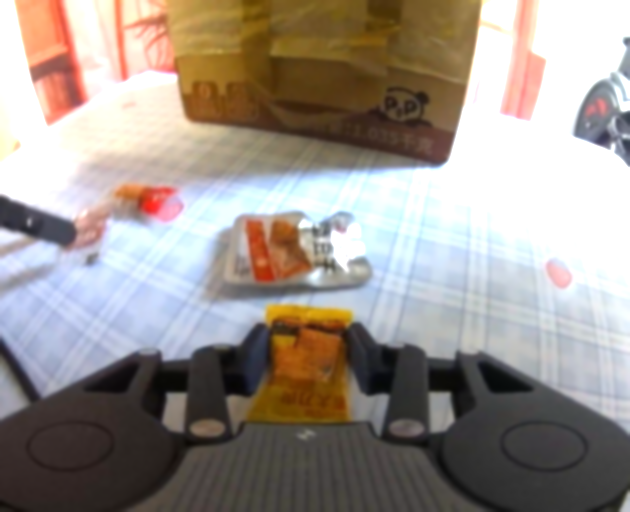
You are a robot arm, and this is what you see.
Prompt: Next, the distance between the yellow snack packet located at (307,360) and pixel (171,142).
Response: It comes to 294 millimeters.

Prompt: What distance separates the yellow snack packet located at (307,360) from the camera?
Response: I'd estimate 127 millimeters.

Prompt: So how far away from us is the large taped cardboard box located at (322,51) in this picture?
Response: The depth is 242 millimeters.

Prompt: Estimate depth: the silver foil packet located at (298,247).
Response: That's 204 millimeters.

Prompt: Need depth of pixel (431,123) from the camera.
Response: 259 millimeters or so.

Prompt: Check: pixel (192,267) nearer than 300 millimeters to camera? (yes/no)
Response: Yes

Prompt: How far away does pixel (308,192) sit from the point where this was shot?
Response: Somewhere near 256 millimeters.

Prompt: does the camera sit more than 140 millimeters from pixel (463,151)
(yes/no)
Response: Yes

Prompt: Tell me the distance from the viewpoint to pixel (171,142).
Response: 322 millimeters, roughly.

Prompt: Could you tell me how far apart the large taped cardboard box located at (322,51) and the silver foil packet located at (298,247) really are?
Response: Looks like 168 millimeters.

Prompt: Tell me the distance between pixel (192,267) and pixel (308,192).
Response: Around 105 millimeters.

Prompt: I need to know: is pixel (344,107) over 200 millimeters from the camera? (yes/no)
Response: Yes

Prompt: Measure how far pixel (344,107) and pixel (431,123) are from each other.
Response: About 77 millimeters.

